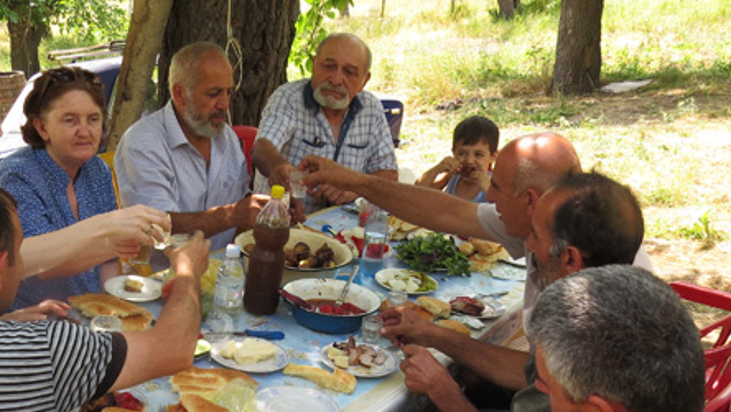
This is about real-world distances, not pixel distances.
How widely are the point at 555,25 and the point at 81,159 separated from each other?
1738 cm

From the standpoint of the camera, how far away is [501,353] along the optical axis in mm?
2776

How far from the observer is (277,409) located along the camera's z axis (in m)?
2.25

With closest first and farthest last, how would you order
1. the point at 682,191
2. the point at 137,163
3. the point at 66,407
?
1. the point at 66,407
2. the point at 137,163
3. the point at 682,191

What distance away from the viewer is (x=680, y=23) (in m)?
17.9

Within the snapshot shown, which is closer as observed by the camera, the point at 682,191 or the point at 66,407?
the point at 66,407

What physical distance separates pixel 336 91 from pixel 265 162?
72cm

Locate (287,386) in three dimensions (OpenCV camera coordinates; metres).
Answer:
(-0.26, 0.59, 2.39)

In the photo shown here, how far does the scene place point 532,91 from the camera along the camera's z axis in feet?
47.5

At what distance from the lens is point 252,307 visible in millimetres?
2976

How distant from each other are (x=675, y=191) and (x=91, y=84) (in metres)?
7.29

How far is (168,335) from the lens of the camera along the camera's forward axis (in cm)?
199

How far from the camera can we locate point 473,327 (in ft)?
10.3

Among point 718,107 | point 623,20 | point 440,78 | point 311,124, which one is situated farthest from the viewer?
point 623,20

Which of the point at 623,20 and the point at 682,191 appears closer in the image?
the point at 682,191

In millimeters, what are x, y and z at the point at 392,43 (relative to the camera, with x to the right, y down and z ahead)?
(600, -4025, 19366)

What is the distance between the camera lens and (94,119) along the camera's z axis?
338 centimetres

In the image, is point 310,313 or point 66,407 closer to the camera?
point 66,407

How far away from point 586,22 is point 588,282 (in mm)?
12968

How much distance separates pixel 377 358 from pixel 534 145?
1.16 metres

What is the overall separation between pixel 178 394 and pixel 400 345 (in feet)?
2.95

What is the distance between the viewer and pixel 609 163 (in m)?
10.0

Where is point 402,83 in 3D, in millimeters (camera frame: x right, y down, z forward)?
(678, -2418, 15380)
